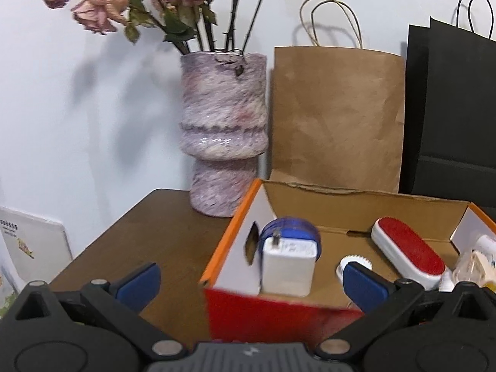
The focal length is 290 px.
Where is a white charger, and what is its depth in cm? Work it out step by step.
Pixel: (289, 260)
Edge pixels: (262, 259), (313, 268)
Size in pixels = √((313 - 262)² + (268 - 259)²) = 52 px
True size ≈ 5.0 cm
Depth = focal length · true size / size in pixels = 290 · 5.0 / 52 = 27.9 cm
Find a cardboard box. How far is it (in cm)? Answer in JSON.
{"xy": [344, 217], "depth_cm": 38.7}
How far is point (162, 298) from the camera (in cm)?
26.6
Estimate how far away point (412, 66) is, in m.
0.36
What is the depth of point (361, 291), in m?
0.11
